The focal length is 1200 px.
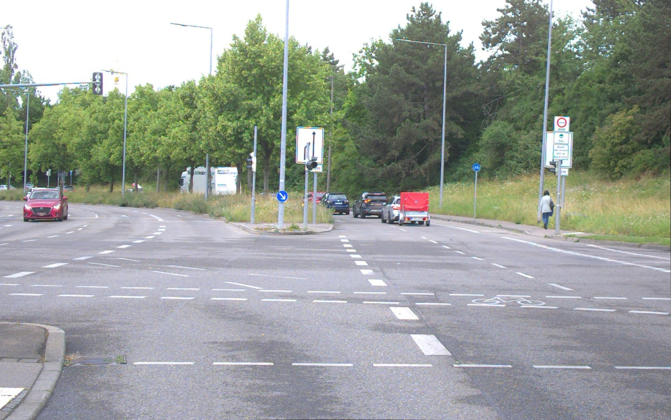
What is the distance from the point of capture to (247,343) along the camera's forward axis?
38.1 feet

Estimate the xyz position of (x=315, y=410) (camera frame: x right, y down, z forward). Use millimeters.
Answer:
(-126, 1405, 8276)

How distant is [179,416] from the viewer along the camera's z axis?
801 cm

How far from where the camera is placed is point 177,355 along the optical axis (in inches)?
425

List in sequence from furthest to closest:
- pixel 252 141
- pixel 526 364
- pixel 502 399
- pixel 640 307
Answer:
pixel 252 141 > pixel 640 307 > pixel 526 364 > pixel 502 399

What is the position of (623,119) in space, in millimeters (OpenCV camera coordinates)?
(17253, -5052, 71040)

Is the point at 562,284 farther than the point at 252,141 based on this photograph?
No

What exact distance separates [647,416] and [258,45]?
55.4 meters

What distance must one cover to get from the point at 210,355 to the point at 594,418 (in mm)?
3964

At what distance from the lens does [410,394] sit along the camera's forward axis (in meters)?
8.93

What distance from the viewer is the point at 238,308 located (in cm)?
1505

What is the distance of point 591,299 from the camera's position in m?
17.4

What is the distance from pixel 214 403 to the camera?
27.8ft

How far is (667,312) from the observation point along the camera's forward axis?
614 inches

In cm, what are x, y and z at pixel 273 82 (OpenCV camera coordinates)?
(-314, -638, 6273)

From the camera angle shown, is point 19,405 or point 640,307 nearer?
point 19,405

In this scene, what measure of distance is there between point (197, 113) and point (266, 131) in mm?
26942

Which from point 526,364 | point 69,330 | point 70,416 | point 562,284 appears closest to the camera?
point 70,416

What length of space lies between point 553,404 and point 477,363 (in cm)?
209

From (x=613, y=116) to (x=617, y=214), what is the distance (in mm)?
27743

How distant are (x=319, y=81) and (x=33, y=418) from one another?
54987 millimetres

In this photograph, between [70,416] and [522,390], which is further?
[522,390]

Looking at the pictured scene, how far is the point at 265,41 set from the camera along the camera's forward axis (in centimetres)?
6290
